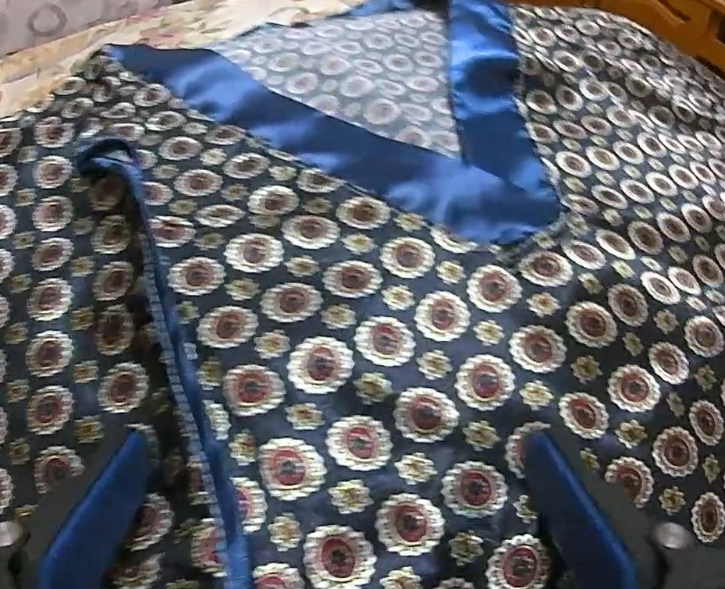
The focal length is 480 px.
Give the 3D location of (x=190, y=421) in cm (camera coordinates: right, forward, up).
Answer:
(-4.3, 11.2, -3.2)

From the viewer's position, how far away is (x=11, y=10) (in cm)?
125.3

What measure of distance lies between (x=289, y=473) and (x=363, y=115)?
6.16 inches

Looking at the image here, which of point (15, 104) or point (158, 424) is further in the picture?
point (15, 104)

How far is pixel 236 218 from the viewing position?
15.9 cm

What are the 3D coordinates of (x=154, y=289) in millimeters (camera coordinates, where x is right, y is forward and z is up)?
(-62, 134, 2)

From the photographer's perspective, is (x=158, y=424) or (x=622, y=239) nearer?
(x=158, y=424)

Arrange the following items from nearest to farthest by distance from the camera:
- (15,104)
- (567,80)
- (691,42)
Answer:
1. (567,80)
2. (15,104)
3. (691,42)

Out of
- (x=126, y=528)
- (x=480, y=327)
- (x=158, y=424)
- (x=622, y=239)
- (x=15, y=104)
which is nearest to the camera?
(x=126, y=528)

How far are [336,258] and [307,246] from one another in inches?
0.40

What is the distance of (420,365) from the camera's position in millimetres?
129

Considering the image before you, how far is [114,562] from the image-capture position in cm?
8.8

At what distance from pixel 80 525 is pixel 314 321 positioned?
8.3 centimetres

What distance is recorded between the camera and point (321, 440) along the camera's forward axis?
113 millimetres

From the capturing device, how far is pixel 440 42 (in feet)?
0.842

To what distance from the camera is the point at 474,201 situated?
173 mm

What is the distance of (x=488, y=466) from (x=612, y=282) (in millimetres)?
82

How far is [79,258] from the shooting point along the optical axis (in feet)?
0.475

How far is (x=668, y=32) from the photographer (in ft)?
3.235

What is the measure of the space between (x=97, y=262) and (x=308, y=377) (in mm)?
84

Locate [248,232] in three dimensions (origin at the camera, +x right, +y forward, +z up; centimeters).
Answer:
(-3.7, 15.5, 2.0)

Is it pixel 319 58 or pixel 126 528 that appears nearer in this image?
pixel 126 528

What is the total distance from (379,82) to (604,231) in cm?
12.8
